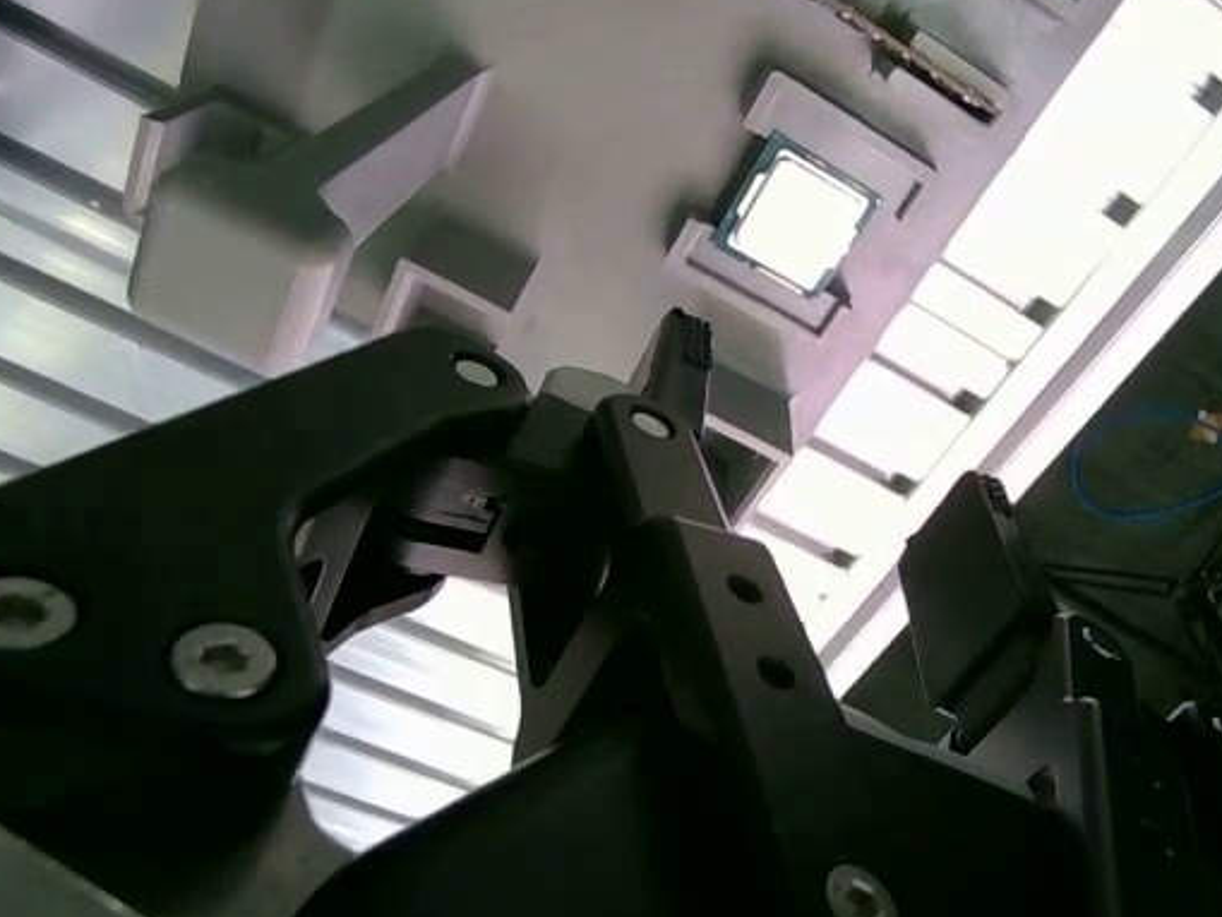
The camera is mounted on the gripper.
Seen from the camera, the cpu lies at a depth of 0.277 m.
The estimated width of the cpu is 0.037 m.
